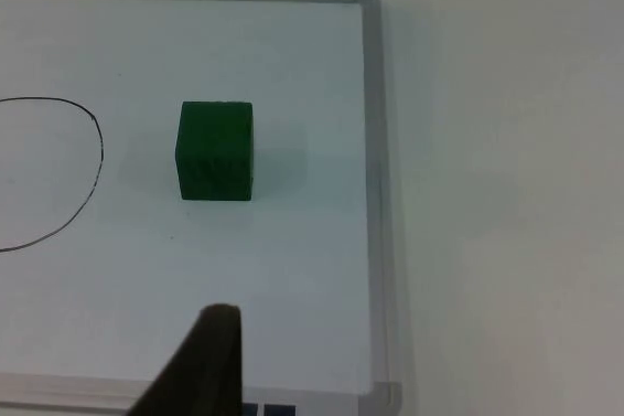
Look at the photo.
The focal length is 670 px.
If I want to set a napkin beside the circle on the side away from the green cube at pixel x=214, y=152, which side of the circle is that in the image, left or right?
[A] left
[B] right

A

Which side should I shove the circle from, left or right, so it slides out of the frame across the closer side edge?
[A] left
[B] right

B

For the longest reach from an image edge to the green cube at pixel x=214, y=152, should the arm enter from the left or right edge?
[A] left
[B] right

B

